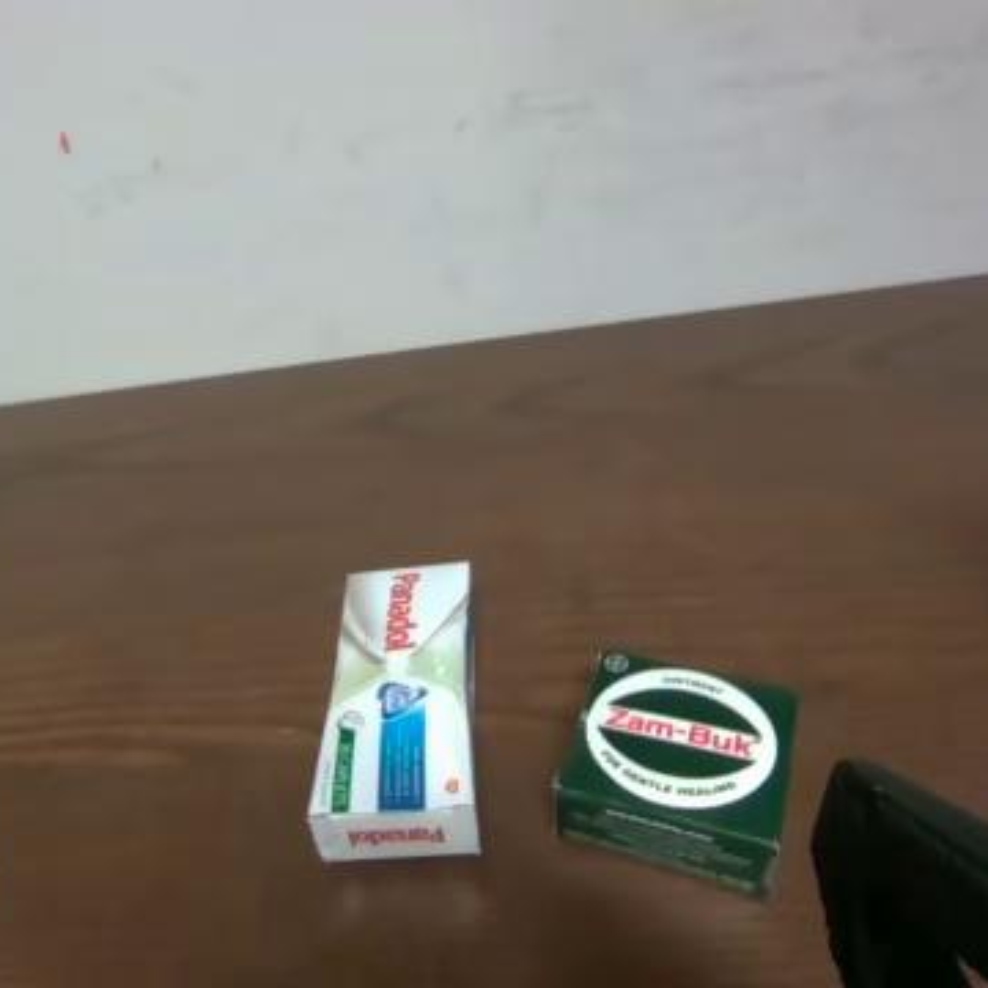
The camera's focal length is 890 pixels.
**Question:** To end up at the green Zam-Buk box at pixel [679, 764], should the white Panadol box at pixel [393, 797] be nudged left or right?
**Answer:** right

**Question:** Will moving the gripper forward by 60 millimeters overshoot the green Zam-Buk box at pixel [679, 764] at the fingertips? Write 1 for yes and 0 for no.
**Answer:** 0

